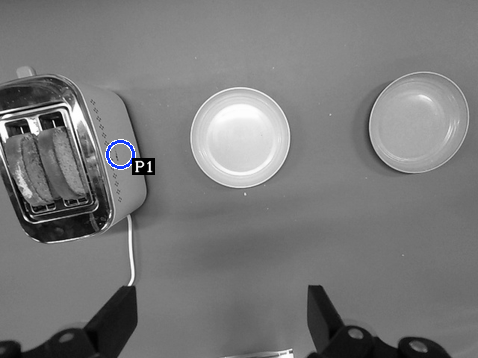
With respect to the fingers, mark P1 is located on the left.
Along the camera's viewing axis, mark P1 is 50.1 cm out.
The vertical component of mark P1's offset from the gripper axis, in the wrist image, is 8.1 cm up.
